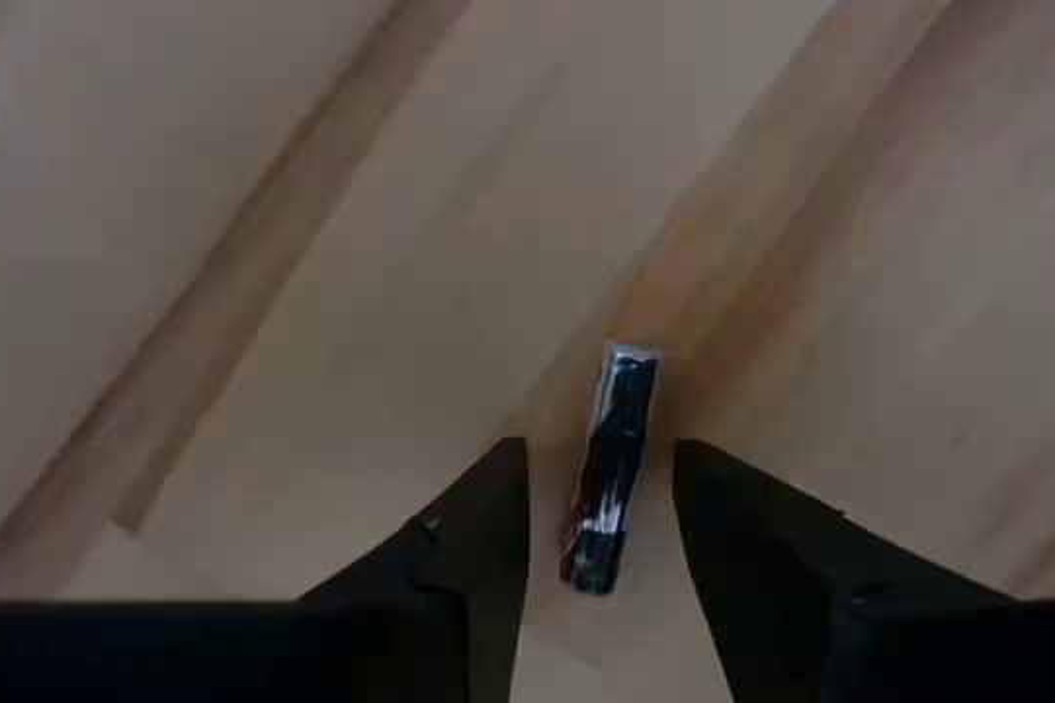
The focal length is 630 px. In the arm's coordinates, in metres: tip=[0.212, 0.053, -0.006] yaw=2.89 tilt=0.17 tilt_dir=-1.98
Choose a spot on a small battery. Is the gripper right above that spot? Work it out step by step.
Small battery: pixel (610, 469)
Spot straight below the gripper: (601, 467)
Offset right in the picture ≈ 0.002 m
Offset up in the picture ≈ 0.000 m
Picture right, in the arm's axes = (cos(yaw), sin(yaw)) = (cos(2.89), sin(2.89)) = (-0.969, 0.249)
Picture up, in the arm's axes = (-sin(yaw), cos(yaw)) = (-0.249, -0.969)
Move = offset right × picture right + offset up × picture up = 0.002 × (-0.969, 0.249) + 0.000 × (-0.249, -0.969) = (-0.002, 0.000) m
New position = tip + move = (0.212, 0.053) + (-0.002, 0.000) = (0.210, 0.053) m
Length of the move = √((-0.002)² + 0.000²) = 0.002 m
Lined up (within 0.02 m)? 0.002 < 0.02, so yes
